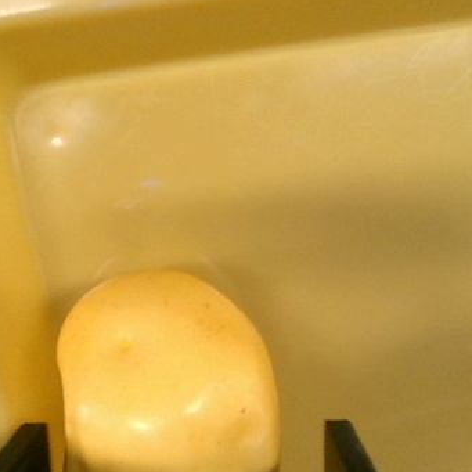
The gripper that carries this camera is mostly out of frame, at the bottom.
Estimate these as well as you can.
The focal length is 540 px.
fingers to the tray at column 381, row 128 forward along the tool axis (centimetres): 1.1
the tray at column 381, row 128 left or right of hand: right
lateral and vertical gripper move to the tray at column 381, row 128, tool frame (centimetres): right by 6.0, then up by 10.2
